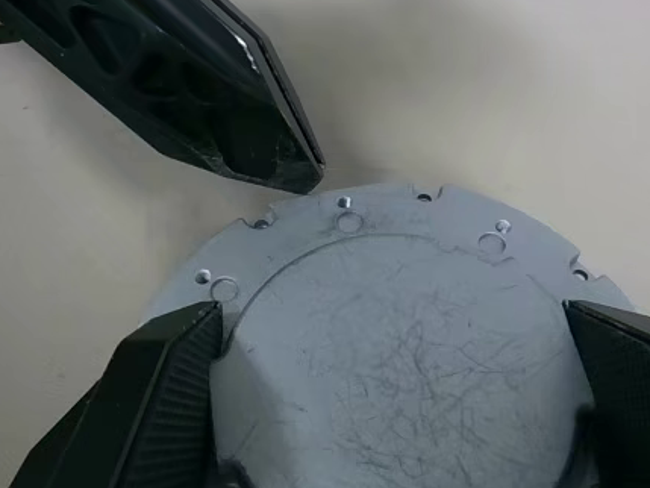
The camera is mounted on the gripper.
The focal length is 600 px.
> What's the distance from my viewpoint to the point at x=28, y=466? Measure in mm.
about 62 mm
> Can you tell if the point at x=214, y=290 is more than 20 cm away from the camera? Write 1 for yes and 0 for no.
0
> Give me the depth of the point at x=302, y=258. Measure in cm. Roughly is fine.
about 10 cm
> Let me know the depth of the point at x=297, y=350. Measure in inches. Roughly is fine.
about 4 in
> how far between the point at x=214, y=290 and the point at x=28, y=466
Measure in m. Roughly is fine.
about 0.04 m
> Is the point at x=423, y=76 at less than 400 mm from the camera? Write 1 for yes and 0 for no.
1
